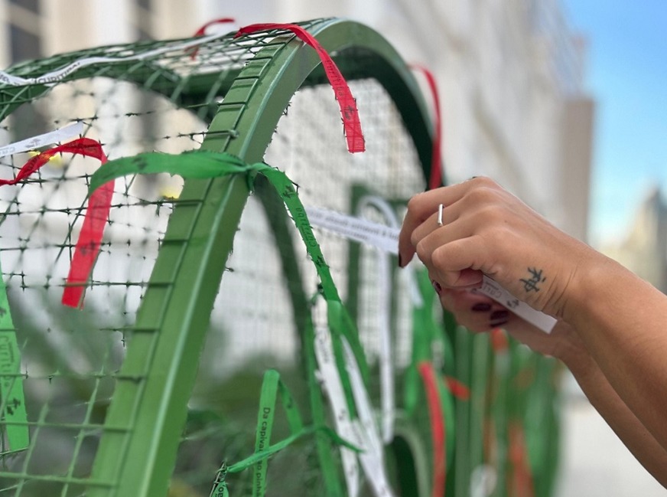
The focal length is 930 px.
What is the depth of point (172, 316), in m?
0.468
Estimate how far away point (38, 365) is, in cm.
91.4
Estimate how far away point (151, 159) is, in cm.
47.8
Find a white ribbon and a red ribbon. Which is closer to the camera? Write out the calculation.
White ribbon: at (391, 244), depth ≈ 70.6 cm
Red ribbon: at (333, 81), depth ≈ 57.8 cm
Compare the depths: 57.8 < 70.6
Answer: red ribbon
